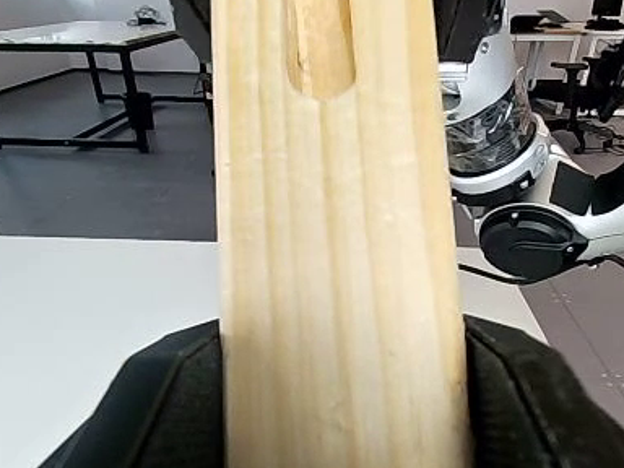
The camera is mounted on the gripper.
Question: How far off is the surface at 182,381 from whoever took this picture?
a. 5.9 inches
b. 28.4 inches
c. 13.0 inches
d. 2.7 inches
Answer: d

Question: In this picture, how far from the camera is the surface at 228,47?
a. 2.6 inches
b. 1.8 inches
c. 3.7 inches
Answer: c

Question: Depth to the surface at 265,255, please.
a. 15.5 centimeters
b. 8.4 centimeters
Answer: b

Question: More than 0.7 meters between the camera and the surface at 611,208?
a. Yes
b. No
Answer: b

